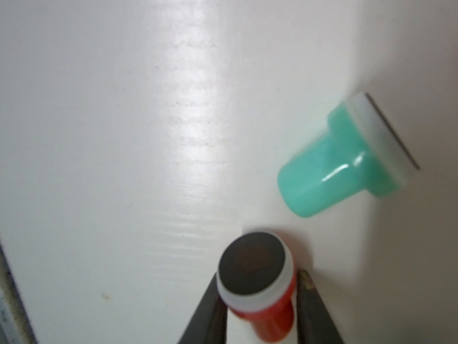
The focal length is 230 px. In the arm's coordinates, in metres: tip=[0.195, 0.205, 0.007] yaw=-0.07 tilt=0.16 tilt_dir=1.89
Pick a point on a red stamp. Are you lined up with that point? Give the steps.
Red stamp: at (270, 317)
Where the gripper would land: (263, 287)
Offset right in the image ≈ 0.003 m
Offset up in the image ≈ 0.010 m, ignoring height (the point only appears below the landing spot because of the viewpoint)
Image right, in the arm's axes = (cos(yaw), sin(yaw)) = (cos(-0.07), sin(-0.07)) = (0.998, -0.070)
Image up, in the arm's axes = (-sin(yaw), cos(yaw)) = (0.070, 0.998)
Move = offset right × image right + offset up × image up = 0.003 × (0.998, -0.070) + 0.010 × (0.070, 0.998) = (0.004, 0.010) m
Goal = tip + move = (0.195, 0.205) + (0.004, 0.010) = (0.199, 0.215) m
Distance to move = √(0.004² + 0.010²) = 0.011 m
Lined up (within 0.02 m)? 0.011 < 0.02, so yes
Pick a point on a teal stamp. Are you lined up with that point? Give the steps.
Teal stamp: at (331, 167)
Where the gripper would land: (263, 287)
Offset right in the image ≈ 0.018 m
Offset up in the image ≈ 0.055 m
Image right, in the arm's axes = (cos(yaw), sin(yaw)) = (cos(-0.07), sin(-0.07)) = (0.998, -0.070)
Image up, in the arm's axes = (-sin(yaw), cos(yaw)) = (0.070, 0.998)
Move = offset right × image right + offset up × image up = 0.018 × (0.998, -0.070) + 0.055 × (0.070, 0.998) = (0.022, 0.054) m
Goal = tip + move = (0.195, 0.205) + (0.022, 0.054) = (0.217, 0.259) m
Distance to move = √(0.022² + 0.054²) = 0.058 m
Lined up (within 0.02 m)? 0.058 ≥ 0.02, so no
